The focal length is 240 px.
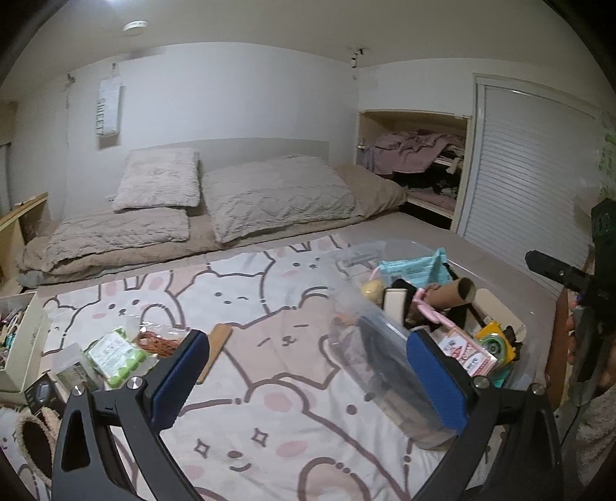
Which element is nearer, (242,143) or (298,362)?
(298,362)

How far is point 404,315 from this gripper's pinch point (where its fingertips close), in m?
0.230

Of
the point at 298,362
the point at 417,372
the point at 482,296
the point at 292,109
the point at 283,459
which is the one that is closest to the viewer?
the point at 417,372

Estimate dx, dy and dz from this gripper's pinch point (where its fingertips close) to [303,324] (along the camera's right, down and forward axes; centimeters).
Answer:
(-0.3, 10.5, 41.5)

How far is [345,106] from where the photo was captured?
1284mm

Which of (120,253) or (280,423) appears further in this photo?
(120,253)

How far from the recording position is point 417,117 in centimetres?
109.4

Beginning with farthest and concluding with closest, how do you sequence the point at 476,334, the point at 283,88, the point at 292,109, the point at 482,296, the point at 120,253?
1. the point at 292,109
2. the point at 283,88
3. the point at 120,253
4. the point at 482,296
5. the point at 476,334

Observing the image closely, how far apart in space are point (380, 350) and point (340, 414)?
13.7cm

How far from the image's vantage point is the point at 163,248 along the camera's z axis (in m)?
0.742

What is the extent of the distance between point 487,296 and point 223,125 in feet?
4.196

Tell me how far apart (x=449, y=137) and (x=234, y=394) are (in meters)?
1.419

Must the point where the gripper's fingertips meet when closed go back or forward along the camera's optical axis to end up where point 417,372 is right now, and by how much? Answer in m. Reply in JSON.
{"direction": "back", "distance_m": 0.038}

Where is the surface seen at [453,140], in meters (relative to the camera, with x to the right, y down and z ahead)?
(0.784, -0.656, 0.951)

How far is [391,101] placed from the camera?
1.090 meters

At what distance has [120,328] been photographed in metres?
0.442

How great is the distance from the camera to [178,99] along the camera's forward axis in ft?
2.717

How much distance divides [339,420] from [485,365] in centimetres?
24.4

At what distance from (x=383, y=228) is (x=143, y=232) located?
101.7 centimetres

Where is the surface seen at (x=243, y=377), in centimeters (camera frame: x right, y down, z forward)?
(-11.8, 21.3, 40.3)

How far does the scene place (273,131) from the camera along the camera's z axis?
1166 millimetres

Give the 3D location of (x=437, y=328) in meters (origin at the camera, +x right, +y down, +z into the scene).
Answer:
(0.211, 0.103, 0.327)

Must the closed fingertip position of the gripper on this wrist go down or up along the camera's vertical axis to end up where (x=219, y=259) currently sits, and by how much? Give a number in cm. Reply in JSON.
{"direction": "up", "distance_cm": 5.3}

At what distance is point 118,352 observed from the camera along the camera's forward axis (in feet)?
1.104

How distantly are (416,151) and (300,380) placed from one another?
1.262 m

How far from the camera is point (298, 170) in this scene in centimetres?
109.6

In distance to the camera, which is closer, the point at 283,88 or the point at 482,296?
the point at 482,296
